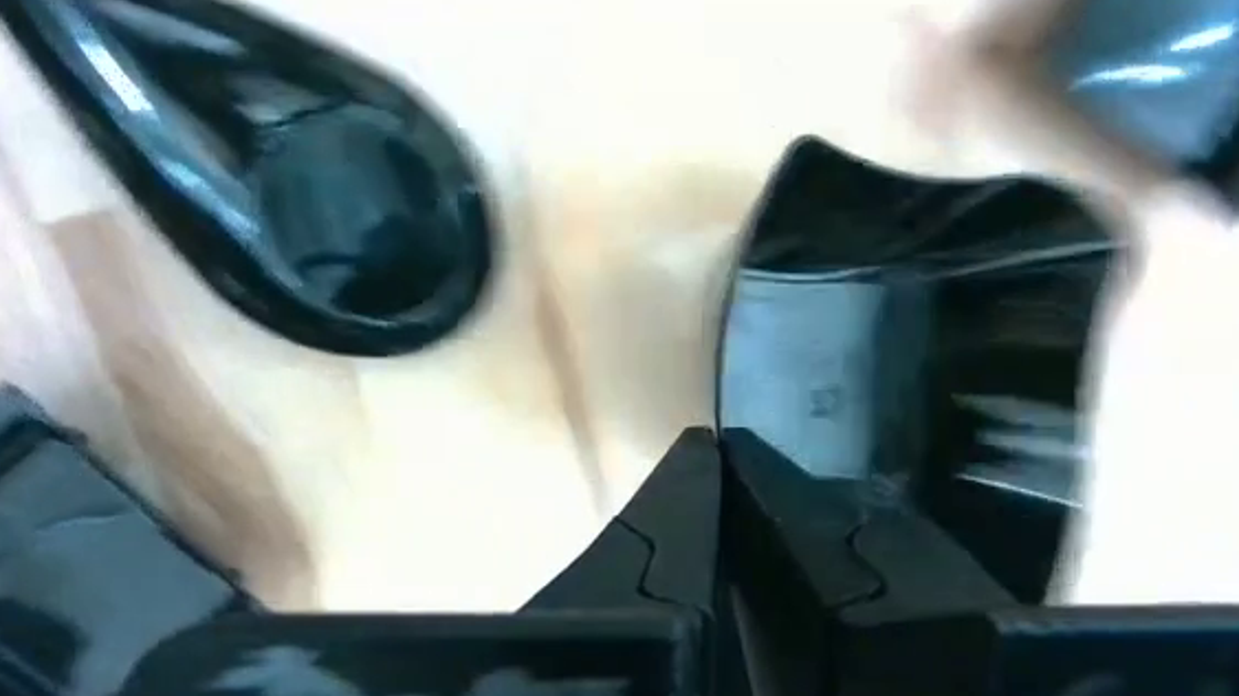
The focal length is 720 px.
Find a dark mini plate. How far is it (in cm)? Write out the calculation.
Pixel: (300, 175)
Opposite edges: (149, 215), (299, 36)
Span in pixels = sqrt((299 - 149)^2 + (215 - 36)^2) = 234 px
True span ≈ 3.9 cm
Depth = focal length * true span / span in pixels = 720 * 3.9 / 234 = 12.0 cm
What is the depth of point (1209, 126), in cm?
15.2
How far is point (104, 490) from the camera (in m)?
0.131
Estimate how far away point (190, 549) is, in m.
0.137
